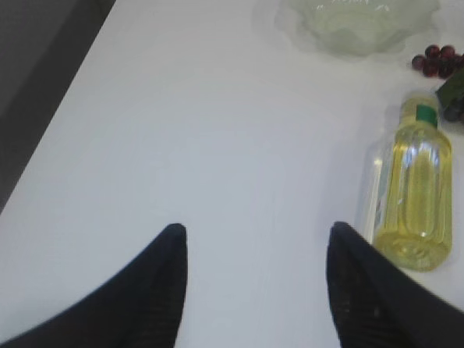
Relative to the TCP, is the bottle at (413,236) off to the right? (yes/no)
yes
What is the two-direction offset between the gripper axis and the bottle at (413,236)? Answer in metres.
right by 0.139 metres / down by 0.120 metres
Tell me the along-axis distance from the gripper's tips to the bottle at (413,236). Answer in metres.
0.186 metres
